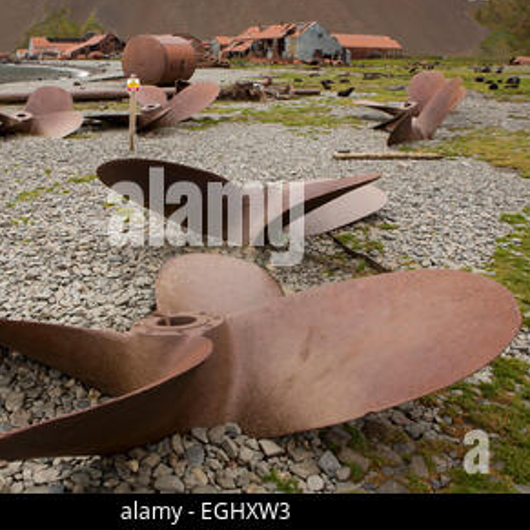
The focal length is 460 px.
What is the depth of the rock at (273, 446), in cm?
255.5
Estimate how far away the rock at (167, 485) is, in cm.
235.9
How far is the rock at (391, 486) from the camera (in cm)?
234.8
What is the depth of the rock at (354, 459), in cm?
253.3
